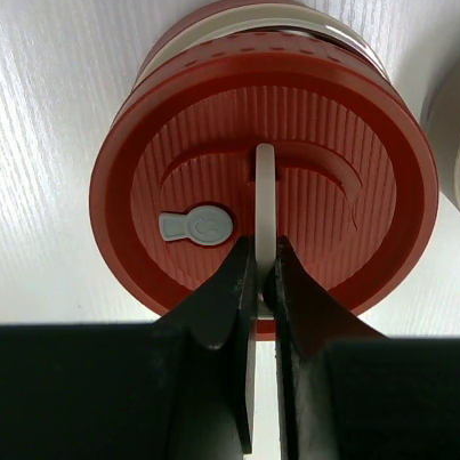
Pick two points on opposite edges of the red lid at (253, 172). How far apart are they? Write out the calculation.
Physical size ≈ 10.4 cm
Endpoints: (92, 173), (435, 171)
Size in the image = √((435 - 92)² + (173 - 171)²) = 343 px
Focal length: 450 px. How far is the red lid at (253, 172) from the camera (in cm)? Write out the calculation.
Depth = focal length × physical size / size in the image = 450 × 10.4 / 343 = 13.6 cm
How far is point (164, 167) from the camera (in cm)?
13.5
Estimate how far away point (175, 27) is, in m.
0.18
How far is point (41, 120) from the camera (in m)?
0.20
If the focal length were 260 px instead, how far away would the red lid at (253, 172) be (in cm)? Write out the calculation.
Depth = focal length × physical size / size in the image = 260 × 10.4 / 343 = 7.9 cm
